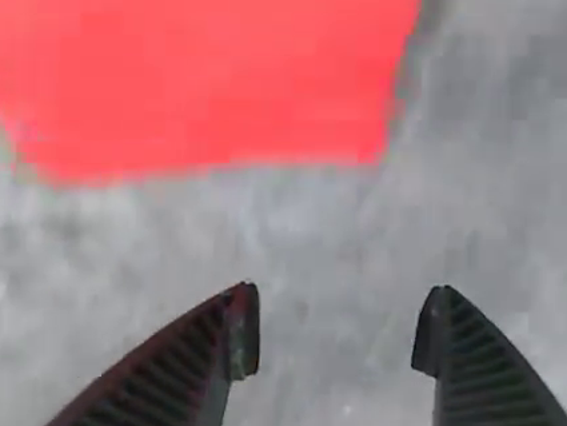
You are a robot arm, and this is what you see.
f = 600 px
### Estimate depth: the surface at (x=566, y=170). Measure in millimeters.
194 millimeters

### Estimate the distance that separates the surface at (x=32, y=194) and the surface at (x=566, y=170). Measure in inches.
6.7 inches

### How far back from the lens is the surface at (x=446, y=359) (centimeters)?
10.5 centimeters

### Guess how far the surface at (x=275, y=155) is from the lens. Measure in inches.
7.5 inches

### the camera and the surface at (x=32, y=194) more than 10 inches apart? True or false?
false

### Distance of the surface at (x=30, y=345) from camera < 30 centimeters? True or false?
true

